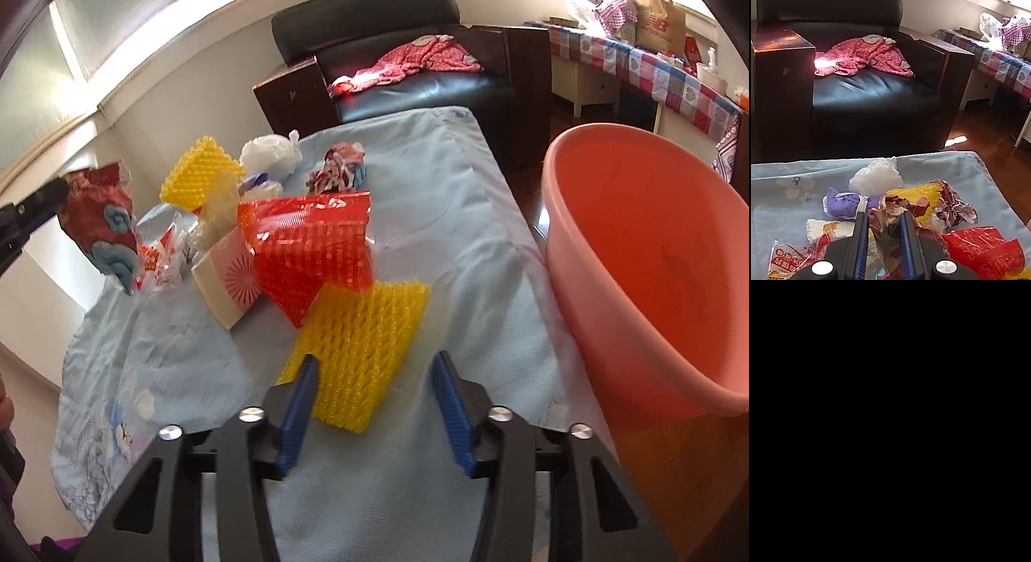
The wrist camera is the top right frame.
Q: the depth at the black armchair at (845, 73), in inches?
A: 38.8 in
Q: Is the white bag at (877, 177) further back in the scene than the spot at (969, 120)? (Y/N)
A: N
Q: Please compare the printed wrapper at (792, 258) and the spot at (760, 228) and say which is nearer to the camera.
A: the printed wrapper at (792, 258)
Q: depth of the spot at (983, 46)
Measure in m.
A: 1.587 m
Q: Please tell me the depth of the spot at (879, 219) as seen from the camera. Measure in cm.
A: 11.8 cm
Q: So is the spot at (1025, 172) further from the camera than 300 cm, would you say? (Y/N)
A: N
